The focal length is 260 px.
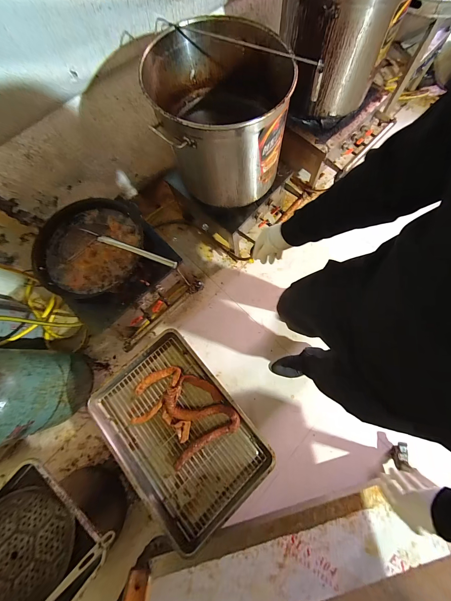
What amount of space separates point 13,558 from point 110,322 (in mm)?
694

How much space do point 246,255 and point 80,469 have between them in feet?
4.071

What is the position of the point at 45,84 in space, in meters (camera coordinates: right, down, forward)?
(-0.606, -0.758, 0.849)

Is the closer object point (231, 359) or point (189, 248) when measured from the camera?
point (231, 359)

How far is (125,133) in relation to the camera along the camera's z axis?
1.227 metres

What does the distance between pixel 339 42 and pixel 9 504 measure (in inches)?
75.46

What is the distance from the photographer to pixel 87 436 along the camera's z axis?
1372 millimetres

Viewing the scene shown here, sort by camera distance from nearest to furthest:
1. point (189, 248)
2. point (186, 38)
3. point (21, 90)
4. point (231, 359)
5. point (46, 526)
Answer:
point (186, 38), point (21, 90), point (46, 526), point (231, 359), point (189, 248)

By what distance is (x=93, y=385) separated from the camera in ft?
4.365

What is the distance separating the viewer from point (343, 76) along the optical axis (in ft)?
2.957

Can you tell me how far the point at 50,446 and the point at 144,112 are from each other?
1640 mm

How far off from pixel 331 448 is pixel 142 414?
2.874 feet

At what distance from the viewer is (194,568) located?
3.630 ft

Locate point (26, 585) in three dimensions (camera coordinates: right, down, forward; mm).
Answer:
(-538, 770, 924)

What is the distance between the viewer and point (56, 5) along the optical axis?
696 mm

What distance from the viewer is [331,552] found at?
1.054 m

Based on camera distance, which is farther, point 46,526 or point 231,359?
point 231,359

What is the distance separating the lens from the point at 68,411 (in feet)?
3.962

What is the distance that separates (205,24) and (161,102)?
29.1cm

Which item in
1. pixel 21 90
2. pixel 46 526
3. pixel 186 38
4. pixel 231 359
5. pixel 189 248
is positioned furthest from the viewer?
pixel 189 248

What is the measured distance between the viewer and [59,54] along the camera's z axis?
804mm

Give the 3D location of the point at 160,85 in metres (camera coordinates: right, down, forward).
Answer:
(-0.222, -0.779, 0.836)

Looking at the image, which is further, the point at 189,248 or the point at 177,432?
the point at 189,248
